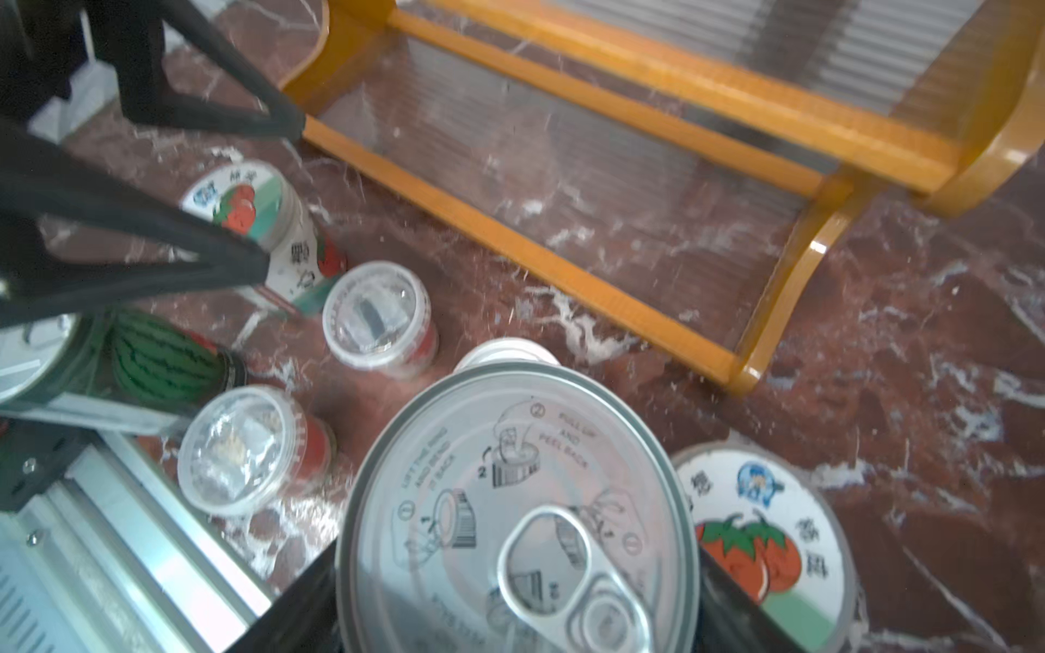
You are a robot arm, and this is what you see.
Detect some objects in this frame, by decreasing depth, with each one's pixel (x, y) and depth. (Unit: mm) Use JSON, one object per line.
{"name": "small clear-lid plastic cup", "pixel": [377, 316], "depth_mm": 243}
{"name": "watermelon print can", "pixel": [157, 363], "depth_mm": 231}
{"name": "small clear-lid plastic cup", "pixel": [250, 447], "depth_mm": 218}

